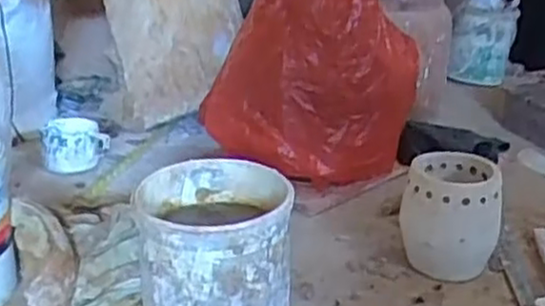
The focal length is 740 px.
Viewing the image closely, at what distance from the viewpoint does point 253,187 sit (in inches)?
35.88

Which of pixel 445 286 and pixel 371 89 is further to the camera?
pixel 371 89

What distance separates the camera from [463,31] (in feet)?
5.51

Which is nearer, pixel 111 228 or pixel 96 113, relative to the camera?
pixel 111 228

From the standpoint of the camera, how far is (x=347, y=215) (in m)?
1.15

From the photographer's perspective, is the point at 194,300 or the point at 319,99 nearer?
the point at 194,300

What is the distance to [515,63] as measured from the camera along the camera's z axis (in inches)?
70.73

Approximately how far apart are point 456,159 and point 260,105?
30.9 centimetres

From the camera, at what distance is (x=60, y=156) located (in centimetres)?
128.1

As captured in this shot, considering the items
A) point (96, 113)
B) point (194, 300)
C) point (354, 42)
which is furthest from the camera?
point (96, 113)

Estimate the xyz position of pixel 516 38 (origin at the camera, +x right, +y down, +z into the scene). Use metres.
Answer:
(0.599, -0.280, 1.769)

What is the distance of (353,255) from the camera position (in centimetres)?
103.3

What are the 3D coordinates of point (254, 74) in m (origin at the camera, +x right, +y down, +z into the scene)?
(-0.026, -0.118, 1.113)

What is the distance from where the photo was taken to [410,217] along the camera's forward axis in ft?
3.18

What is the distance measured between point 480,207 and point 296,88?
33.8 cm

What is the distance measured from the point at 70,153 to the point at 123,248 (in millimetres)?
374

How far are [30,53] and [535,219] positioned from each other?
3.152 feet

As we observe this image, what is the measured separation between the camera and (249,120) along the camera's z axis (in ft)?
3.82

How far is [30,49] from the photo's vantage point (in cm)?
142.4

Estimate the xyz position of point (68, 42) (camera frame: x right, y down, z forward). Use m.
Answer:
(-0.466, -0.253, 1.720)

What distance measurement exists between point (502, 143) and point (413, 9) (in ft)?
1.04

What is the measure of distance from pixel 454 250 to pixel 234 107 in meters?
0.42

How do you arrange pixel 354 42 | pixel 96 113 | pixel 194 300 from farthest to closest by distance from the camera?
pixel 96 113 > pixel 354 42 > pixel 194 300
